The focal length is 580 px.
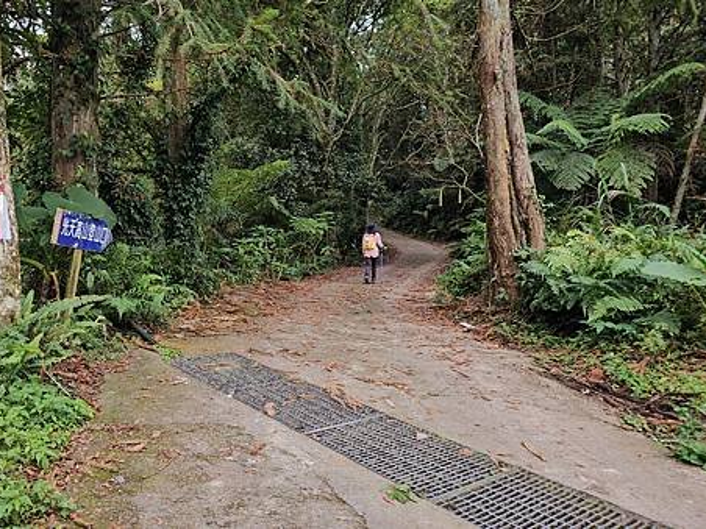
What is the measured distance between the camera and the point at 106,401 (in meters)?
3.89

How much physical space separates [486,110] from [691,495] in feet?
16.3

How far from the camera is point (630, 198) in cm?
990

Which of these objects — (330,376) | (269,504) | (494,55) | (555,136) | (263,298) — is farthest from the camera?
(555,136)

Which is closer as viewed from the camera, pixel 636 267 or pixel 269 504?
pixel 269 504

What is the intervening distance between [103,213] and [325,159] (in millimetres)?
10270

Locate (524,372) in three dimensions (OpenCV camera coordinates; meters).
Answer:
(1.49, 0.95, 5.24)

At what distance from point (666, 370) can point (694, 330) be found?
0.72 m

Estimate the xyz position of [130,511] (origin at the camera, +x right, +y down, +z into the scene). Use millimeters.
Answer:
(-1012, 1122, 2588)

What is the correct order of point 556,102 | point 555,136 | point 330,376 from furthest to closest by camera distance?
point 556,102 > point 555,136 > point 330,376

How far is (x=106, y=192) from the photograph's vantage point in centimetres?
670

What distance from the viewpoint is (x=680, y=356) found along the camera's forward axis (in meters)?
4.98

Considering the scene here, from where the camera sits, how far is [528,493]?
10.1 feet

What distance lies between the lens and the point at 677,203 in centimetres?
1006

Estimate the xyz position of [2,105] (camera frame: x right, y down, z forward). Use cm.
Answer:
(-255, -116, 408)

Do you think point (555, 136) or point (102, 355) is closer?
point (102, 355)

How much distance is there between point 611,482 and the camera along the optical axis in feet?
10.7

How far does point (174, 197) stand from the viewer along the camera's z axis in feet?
26.1

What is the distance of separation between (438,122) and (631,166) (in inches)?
187

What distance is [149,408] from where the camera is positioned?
150 inches

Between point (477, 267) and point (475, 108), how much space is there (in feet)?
20.7

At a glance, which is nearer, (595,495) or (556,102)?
(595,495)

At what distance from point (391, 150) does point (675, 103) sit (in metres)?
9.85
